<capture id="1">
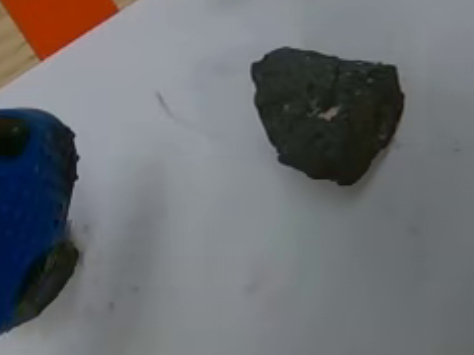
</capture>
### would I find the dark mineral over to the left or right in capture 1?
right

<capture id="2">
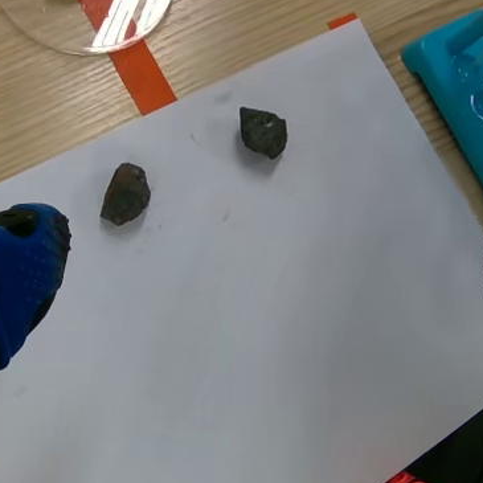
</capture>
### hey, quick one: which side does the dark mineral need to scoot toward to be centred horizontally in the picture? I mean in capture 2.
right

